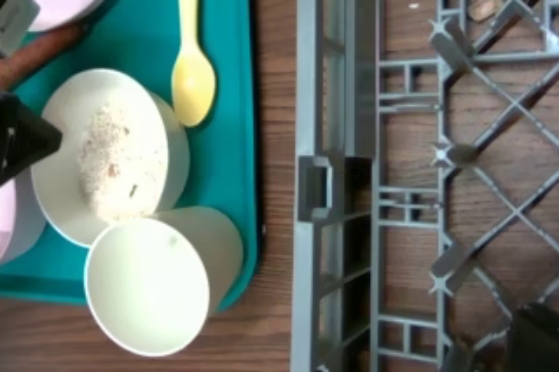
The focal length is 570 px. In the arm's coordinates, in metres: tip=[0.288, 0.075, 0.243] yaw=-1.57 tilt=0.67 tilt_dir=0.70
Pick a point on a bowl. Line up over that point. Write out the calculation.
Bowl: at (102, 93)
Going straight down, the gripper lands at: (439, 217)
Error right in the picture ≈ -0.228 m
Error up in the picture ≈ 0.078 m
Picture right, in the arm's axes = (cos(yaw), sin(yaw)) = (cos(-1.57), sin(-1.57)) = (0.001, -1.000)
Picture up, in the arm's axes = (-sin(yaw), cos(yaw)) = (1.000, 0.001)
Move = error right * picture right + error up * picture up = -0.228 * (0.001, -1.000) + 0.078 * (1.000, 0.001) = (0.078, 0.228) m
Goal = tip + move = (0.288, 0.075) + (0.078, 0.228) = (0.366, 0.303) m
Distance to move = sqrt(0.078^2 + 0.228^2) = 0.241 m
Lined up to begin with (within 0.02 m)? 0.241 >= 0.02, so no
